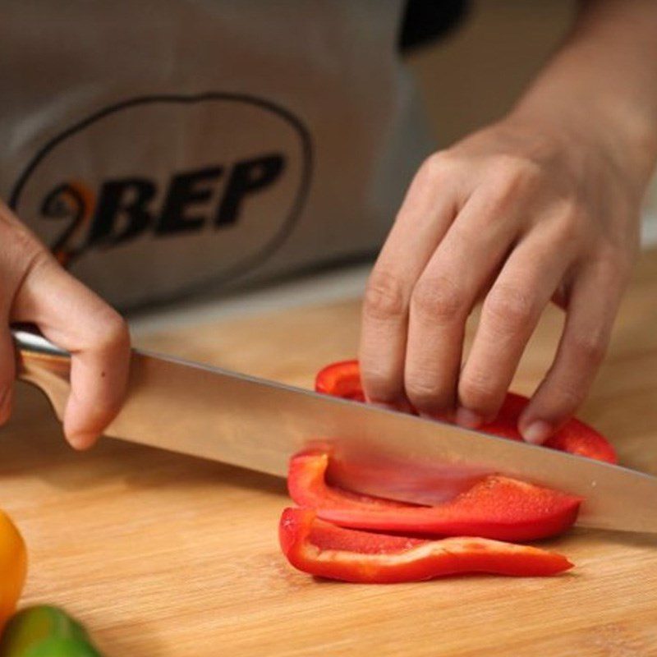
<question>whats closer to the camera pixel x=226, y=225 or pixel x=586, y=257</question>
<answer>pixel x=586, y=257</answer>
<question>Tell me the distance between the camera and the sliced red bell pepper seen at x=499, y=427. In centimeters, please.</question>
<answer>71.0 centimetres</answer>
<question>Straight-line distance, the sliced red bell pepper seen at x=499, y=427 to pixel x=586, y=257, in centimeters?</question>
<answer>6.1 centimetres</answer>
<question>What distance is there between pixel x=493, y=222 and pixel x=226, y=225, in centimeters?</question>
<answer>19.6 centimetres</answer>
